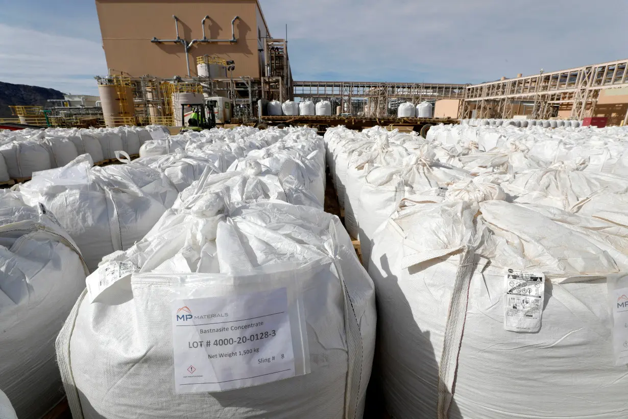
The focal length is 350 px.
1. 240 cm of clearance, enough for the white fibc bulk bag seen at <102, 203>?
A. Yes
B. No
A
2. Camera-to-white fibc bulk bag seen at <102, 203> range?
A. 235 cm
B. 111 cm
A
